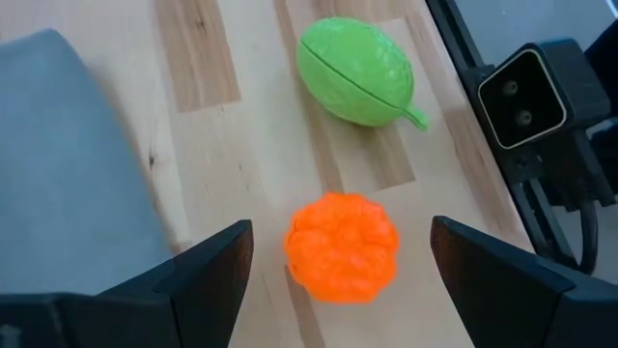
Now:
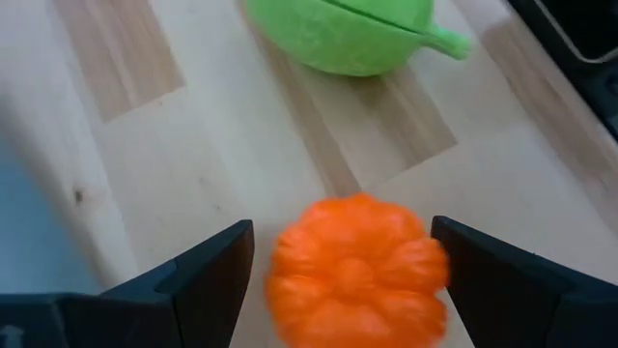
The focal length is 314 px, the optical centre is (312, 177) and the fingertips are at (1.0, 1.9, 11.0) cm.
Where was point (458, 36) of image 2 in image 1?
[424, 116]
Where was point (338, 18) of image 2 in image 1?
[353, 92]
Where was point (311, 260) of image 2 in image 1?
[320, 225]
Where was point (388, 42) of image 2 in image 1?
[380, 110]
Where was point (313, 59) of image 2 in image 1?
[333, 108]
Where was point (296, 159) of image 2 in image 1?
[307, 167]
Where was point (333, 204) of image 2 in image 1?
[338, 196]
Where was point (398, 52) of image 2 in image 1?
[386, 117]
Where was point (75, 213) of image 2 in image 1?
[148, 173]
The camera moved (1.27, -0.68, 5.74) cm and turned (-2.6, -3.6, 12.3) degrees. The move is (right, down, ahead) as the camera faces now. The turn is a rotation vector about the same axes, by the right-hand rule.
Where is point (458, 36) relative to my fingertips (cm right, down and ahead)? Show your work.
Match in image 1: (424, 116)
Lens distortion: small
With the camera's turn undone = (424, 116) rotated by (2.6, 3.6, -12.3) degrees = (430, 74)
Disparity in y = 74 - 36 = 38 px
Pixels from centre = 74 - 177 = -103 px
Depth = (focal length · move down - pixels from centre · move ahead) / disparity = (314 · (-0.68) - (-103) · 5.74) / 38 = (-213.52 - (-591.22)) / 38 = 377.7 / 38 = 9.9 cm
Right of the camera = (x - centre x) · depth / focal length = (458 - 312) · 9.9 / 314 = 4.6 cm
Down from the camera = (y - centre y) · depth / focal length = (36 - 177) · 9.9 / 314 = -4.4 cm
Offset = (right, down, depth) - fingertips = (4.6, -4.4, 9.9) - (1.0, 1.9, 11.0) = (3.6, -6.3, -1.1) cm
Between the fingers? no
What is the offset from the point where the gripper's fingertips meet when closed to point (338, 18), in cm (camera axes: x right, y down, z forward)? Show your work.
Match in image 1: (353, 92)
Lens distortion: small
With the camera's turn undone = (353, 92) rotated by (2.6, 3.6, -12.3) degrees = (353, 67)
Disparity in y = 67 - 18 = 49 px
Pixels from centre = 67 - 177 = -110 px
Depth = (focal length · move down - pixels from centre · move ahead) / disparity = (314 · (-0.68) - (-110) · 5.74) / 49 = (-213.52 - (-631.4)) / 49 = 417.88 / 49 = 8.5 cm
Right of the camera = (x - centre x) · depth / focal length = (338 - 312) · 8.5 / 314 = 0.7 cm
Down from the camera = (y - centre y) · depth / focal length = (18 - 177) · 8.5 / 314 = -4.3 cm
Offset = (right, down, depth) - fingertips = (0.7, -4.3, 8.5) - (1.0, 1.9, 11.0) = (-0.3, -6.2, -2.5) cm
Between the fingers? no
